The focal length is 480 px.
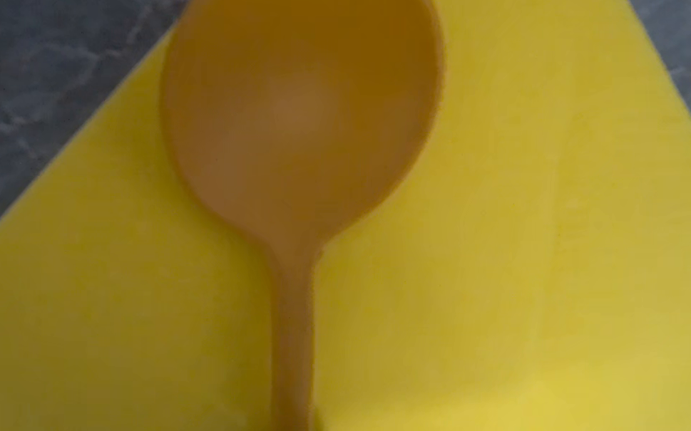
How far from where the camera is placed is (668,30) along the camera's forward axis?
10.1cm

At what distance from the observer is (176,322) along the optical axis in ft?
0.270

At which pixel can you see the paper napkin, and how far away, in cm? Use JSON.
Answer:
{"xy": [548, 307], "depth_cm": 10.8}

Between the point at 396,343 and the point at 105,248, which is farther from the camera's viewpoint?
the point at 396,343

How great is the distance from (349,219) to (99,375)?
5.1 cm

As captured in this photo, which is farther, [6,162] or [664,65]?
[664,65]

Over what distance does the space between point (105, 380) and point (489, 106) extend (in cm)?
8.3

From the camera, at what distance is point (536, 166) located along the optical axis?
0.098 meters

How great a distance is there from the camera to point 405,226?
0.091m

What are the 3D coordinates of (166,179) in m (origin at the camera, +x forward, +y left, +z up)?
(0.076, 0.030, 0.006)

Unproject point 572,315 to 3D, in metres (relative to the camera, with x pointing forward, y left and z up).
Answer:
(0.110, -0.047, -0.020)

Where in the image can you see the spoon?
(304,85)

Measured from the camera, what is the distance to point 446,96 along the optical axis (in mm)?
88

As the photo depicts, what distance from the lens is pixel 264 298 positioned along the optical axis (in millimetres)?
86

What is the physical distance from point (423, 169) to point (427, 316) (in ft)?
0.091

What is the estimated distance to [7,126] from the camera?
67 millimetres

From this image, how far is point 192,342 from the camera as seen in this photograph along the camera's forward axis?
0.276 ft
